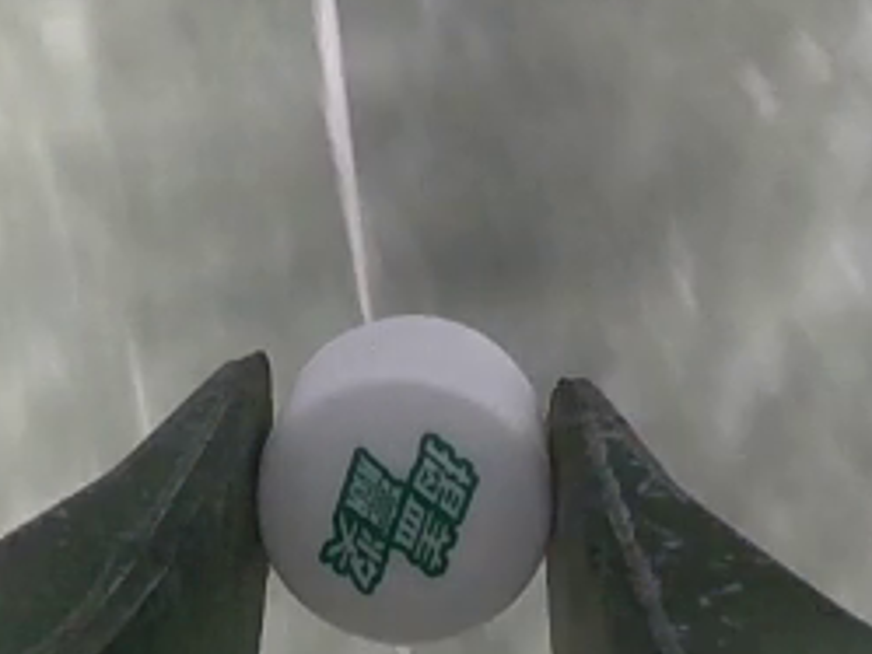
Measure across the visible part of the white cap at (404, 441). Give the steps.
Actual size ≈ 3.1 cm
Edges: (404, 320), (404, 641)
Size in pixels = 641 − 320 = 321 px
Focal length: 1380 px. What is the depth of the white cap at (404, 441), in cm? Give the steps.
Distance from the camera = focal length × actual size / size in pixels = 1380 × 3.1 / 321 = 13.3 cm
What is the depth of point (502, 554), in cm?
13.2
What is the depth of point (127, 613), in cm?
8.4
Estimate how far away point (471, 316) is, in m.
0.219
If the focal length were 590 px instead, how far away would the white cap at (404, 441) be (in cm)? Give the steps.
Distance from the camera = focal length × actual size / size in pixels = 590 × 3.1 / 321 = 5.7 cm
